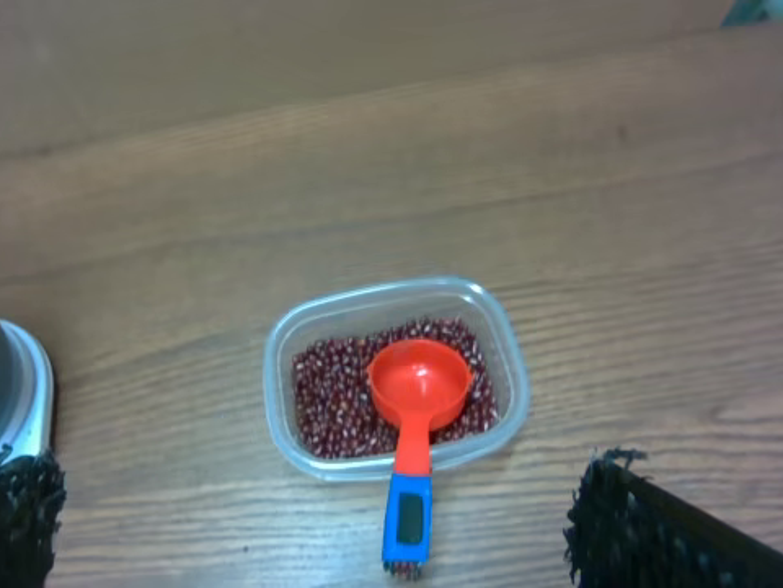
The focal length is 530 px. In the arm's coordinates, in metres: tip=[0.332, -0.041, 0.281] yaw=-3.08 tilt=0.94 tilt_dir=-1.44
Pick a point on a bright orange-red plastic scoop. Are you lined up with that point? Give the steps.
Bright orange-red plastic scoop: at (420, 374)
Spot straight below the gripper: (368, 560)
Offset right in the image ≈ 0.040 m
Offset up in the image ≈ 0.114 m
Image right, in the arm's axes = (cos(yaw), sin(yaw)) = (cos(-3.08), sin(-3.08)) = (-0.998, -0.062)
Image up, in the arm's axes = (-sin(yaw), cos(yaw)) = (0.062, -0.998)
Move = offset right × image right + offset up × image up = 0.040 × (-0.998, -0.062) + 0.114 × (0.062, -0.998) = (-0.033, -0.116) m
Goal = tip + move = (0.332, -0.041) + (-0.033, -0.116) = (0.299, -0.157) m
Distance to move = √((-0.033)² + (-0.116)²) = 0.121 m
Lined up (within 0.02 m)? 0.121 ≥ 0.02, so no
